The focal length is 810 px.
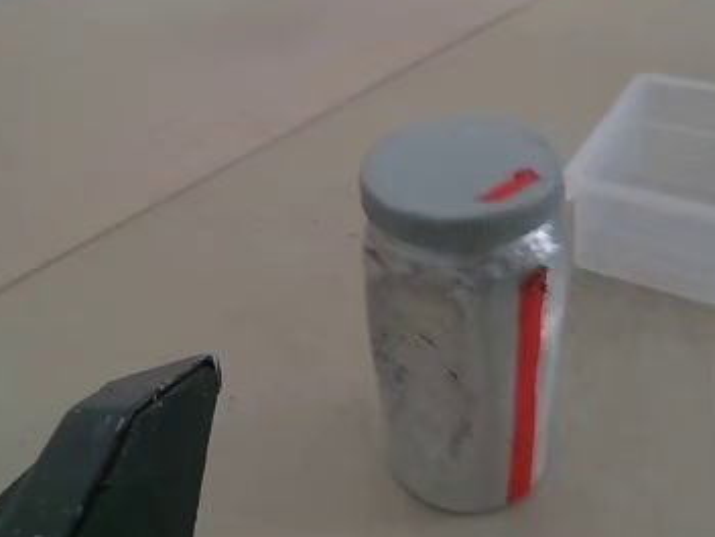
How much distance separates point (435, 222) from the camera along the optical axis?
0.615 ft

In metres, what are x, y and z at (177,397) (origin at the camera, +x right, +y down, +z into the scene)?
(-0.019, 0.014, 0.086)

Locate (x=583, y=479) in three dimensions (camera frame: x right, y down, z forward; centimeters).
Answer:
(7.2, 6.6, 24.4)

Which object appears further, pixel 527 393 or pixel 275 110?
pixel 275 110

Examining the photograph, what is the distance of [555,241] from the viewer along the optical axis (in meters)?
0.201

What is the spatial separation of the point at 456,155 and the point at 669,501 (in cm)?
12.5

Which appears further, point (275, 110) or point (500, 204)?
point (275, 110)

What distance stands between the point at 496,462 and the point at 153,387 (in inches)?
6.37

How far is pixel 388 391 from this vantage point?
225 mm

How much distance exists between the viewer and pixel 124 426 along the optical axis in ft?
0.247

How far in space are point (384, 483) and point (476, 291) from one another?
0.089 m

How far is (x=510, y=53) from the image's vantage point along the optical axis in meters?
0.503

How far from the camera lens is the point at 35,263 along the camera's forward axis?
37.9 centimetres

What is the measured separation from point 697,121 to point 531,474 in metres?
0.204

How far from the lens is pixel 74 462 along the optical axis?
0.231 ft

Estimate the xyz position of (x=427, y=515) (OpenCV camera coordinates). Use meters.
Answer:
(0.022, 0.077, 0.242)

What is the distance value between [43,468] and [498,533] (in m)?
0.188

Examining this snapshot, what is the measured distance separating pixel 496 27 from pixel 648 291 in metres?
0.283

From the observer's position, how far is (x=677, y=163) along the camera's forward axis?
0.369 meters

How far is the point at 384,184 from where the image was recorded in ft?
0.646
